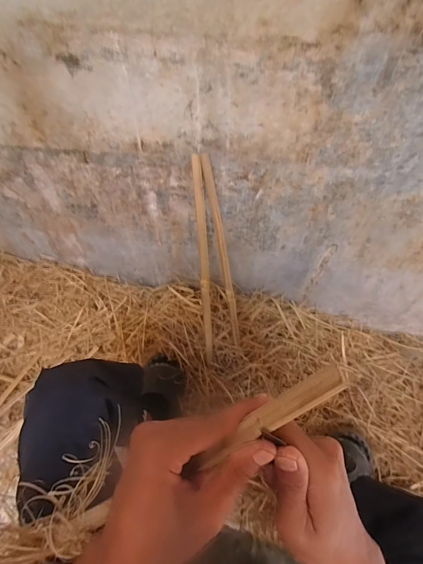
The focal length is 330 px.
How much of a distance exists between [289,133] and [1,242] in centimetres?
83.3

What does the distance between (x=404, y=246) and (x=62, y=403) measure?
0.737 meters

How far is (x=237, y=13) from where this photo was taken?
433mm

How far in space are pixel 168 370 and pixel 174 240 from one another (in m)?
0.355

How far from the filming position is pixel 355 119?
52.1cm

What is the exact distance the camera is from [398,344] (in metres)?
1.012

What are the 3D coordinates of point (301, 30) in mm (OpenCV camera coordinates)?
(120, -332, 439)

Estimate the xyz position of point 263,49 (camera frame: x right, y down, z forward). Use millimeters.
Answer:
(72, -324, 462)

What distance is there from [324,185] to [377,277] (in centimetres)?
33.6

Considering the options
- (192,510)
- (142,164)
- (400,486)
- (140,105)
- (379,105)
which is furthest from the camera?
(400,486)

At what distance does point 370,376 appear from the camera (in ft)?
3.052

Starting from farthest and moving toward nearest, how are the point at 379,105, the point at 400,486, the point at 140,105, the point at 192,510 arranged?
the point at 400,486 → the point at 140,105 → the point at 379,105 → the point at 192,510

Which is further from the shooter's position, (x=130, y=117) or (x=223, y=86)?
(x=130, y=117)

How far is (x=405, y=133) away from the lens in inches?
20.71

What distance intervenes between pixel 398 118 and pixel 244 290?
1.783ft

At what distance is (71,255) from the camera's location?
0.930m

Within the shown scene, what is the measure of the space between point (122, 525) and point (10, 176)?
2.434ft

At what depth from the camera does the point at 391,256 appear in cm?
76.5

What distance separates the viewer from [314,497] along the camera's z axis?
23.5cm

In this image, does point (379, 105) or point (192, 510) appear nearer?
point (192, 510)

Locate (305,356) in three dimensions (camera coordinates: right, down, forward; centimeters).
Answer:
(26.0, 20.8, 90.9)

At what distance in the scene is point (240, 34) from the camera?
451 millimetres

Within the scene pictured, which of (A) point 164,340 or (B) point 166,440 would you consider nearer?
(B) point 166,440
